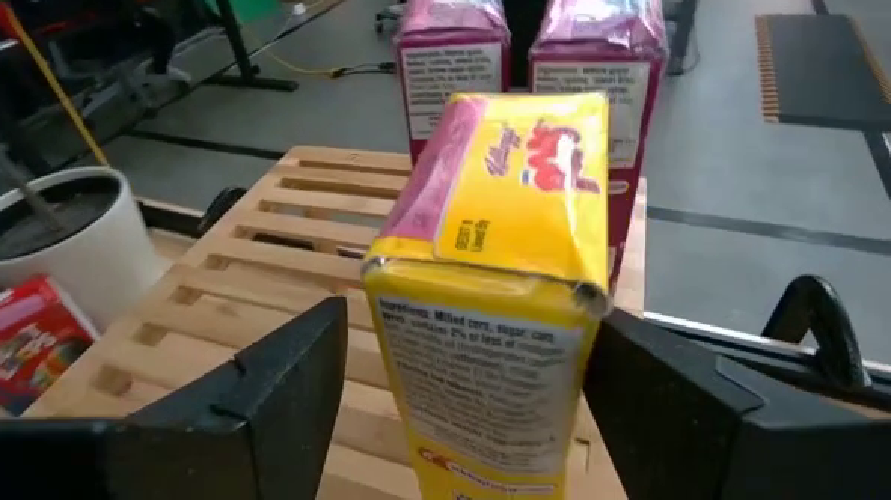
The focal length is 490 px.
(1) How far past the fingertips, in the pointing direction, is the white pot near <47, 244>?
1: 53.1 cm
2: 27.0 cm
3: 104.5 cm
4: 13.7 cm
Solution: 2
(2) how far from the yellow cereal box near <507, 276> are the gripper tips right now
1: 6.2 cm
2: 3.0 cm
3: 4.3 cm
Solution: 2
(3) Where does the white pot near <47, 244> sit laterally compared with the fingertips?
1: right by 31.4 cm
2: left by 31.4 cm
Solution: 2
